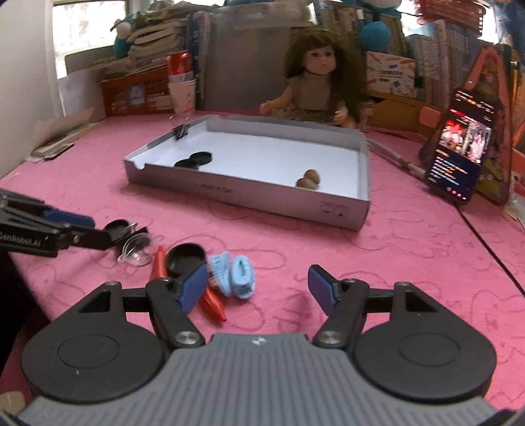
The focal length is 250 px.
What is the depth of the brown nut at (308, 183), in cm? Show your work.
Real size ≈ 2.4 cm
Edges: (296, 181), (317, 186)
Apparent size = sqrt((317 - 296)^2 + (186 - 181)^2) = 22 px
Distance = focal length * real size / apparent size = 250 * 2.4 / 22 = 27.3 cm
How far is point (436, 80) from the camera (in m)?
0.405
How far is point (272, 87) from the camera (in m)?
0.559
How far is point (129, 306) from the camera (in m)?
0.082
